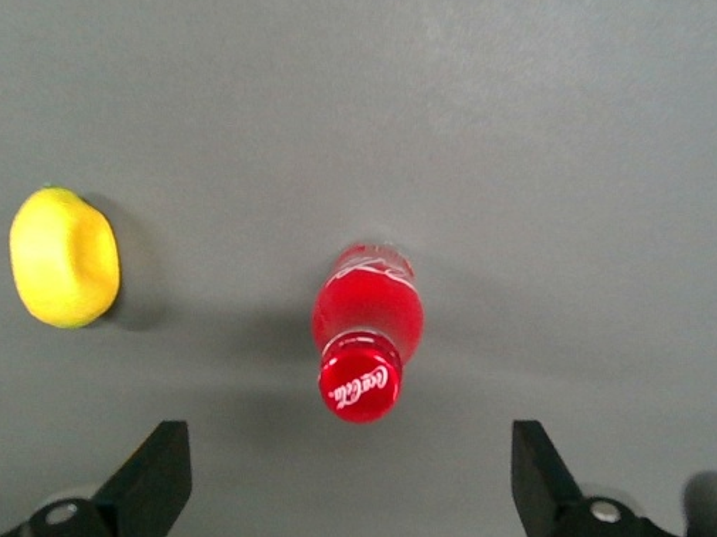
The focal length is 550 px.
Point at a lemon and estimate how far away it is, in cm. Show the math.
Location: (64, 256)
Edge pixels: (52, 186), (76, 327)
Span in pixels = sqrt((76 - 52)^2 + (327 - 186)^2) = 143 px
Physical span: about 8.6 cm
Depth = focal length * physical span / span in pixels = 550 * 8.6 / 143 = 33.1 cm
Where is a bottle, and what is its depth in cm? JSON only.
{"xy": [361, 362], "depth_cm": 17.2}
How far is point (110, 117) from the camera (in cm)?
34.2
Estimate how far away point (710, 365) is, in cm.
36.7
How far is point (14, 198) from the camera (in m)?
0.348
